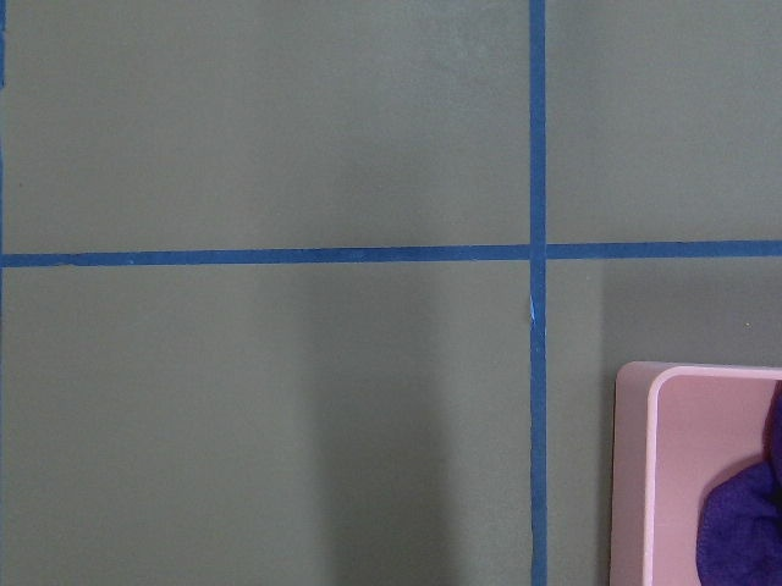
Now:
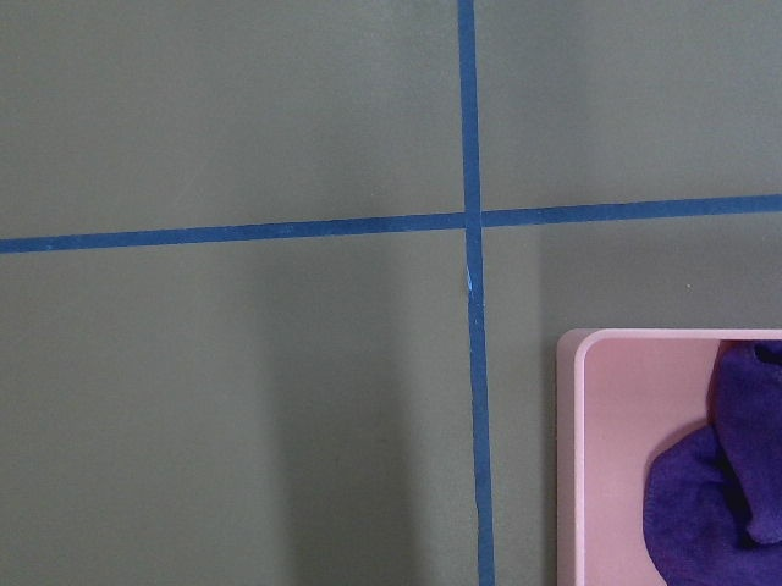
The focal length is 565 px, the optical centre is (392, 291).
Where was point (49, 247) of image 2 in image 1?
[131, 262]
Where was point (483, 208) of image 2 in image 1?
[548, 241]
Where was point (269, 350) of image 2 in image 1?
[335, 369]
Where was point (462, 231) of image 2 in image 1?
[527, 262]
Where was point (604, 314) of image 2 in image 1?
[663, 348]
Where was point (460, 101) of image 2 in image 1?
[529, 139]
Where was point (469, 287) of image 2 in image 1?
[532, 316]
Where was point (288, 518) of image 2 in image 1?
[347, 531]
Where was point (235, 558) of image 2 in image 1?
[293, 568]
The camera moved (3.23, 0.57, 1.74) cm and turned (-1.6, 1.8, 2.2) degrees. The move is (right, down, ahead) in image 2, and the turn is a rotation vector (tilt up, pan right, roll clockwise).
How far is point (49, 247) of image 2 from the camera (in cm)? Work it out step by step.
Match in image 1: (131, 262)
Lens distortion: small
Without the rotation = (131, 262) rotated by (1.6, -1.8, -2.2) degrees = (107, 256)
Shift in x = 107 - 49 = 58 px
Pixels from centre = 107 - 392 = -285 px
Depth = (focal length · move right - pixels from centre · move ahead) / shift = (565 · 3.23 - (-285) · 1.74) / 58 = (1824.95 - (-495.9)) / 58 = 2320.85 / 58 = 40.0 cm
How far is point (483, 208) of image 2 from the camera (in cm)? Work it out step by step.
Match in image 1: (548, 241)
Lens distortion: small
Without the rotation = (548, 241) rotated by (1.6, -1.8, -2.2) degrees = (527, 220)
Shift in x = 527 - 483 = 44 px
Pixels from centre = 527 - 392 = 135 px
Depth = (focal length · move right - pixels from centre · move ahead) / shift = (565 · 3.23 - 135 · 1.74) / 44 = (1824.95 - 234.9) / 44 = 1590.05 / 44 = 36.1 cm
